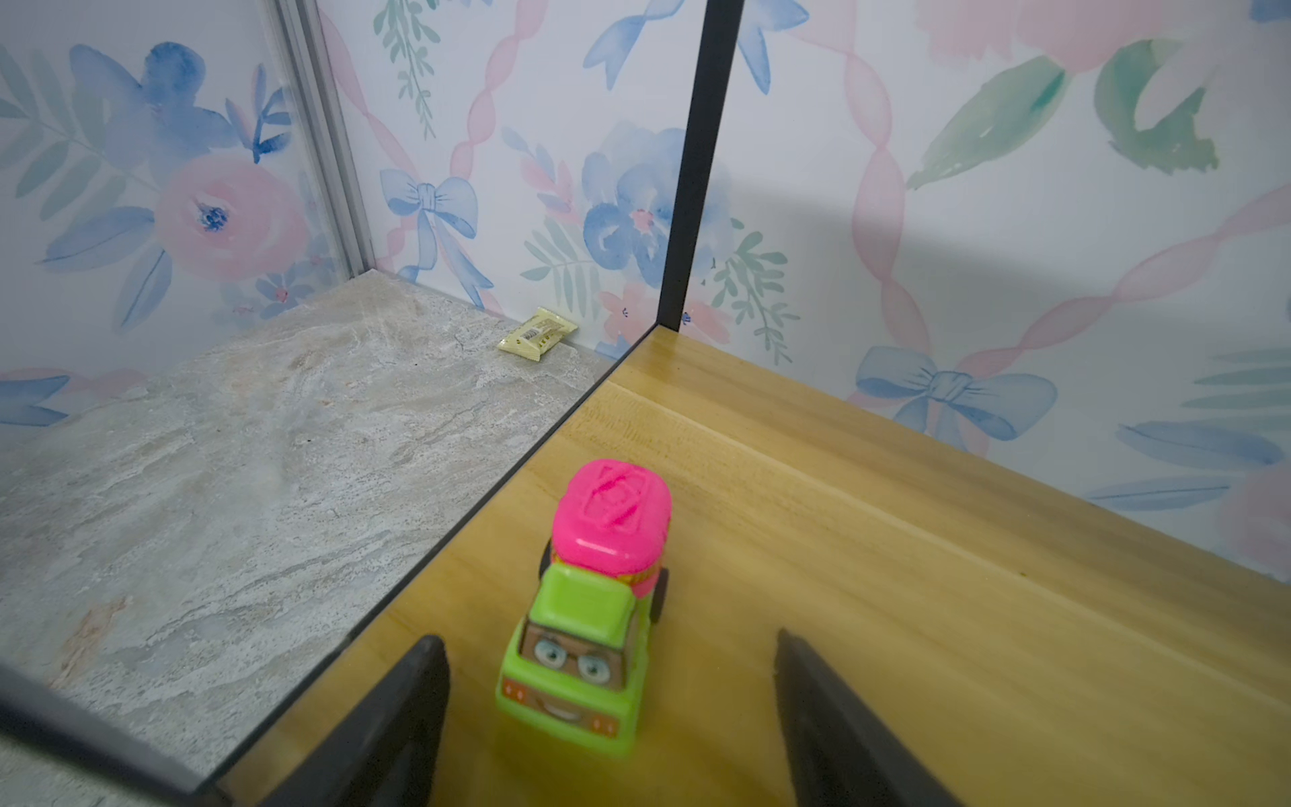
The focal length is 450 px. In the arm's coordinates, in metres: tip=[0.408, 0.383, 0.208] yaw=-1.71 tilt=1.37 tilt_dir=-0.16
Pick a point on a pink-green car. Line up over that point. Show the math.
Pink-green car: at (590, 606)
Where the gripper would land: (606, 661)
Gap right in the picture ≈ -0.005 m
Gap up in the picture ≈ 0.003 m
Picture right, in the arm's axes = (cos(yaw), sin(yaw)) = (cos(-1.71), sin(-1.71)) = (-0.139, -0.990)
Picture up, in the arm's axes = (-sin(yaw), cos(yaw)) = (0.990, -0.139)
Move = gap right × picture right + gap up × picture up = -0.005 × (-0.139, -0.990) + 0.003 × (0.990, -0.139) = (0.004, 0.005) m
Target = tip + move = (0.408, 0.383) + (0.004, 0.005) = (0.412, 0.388) m
Distance to move = √(0.004² + 0.005²) = 0.006 m
Already lined up (within 0.02 m)? 0.006 < 0.02, so yes
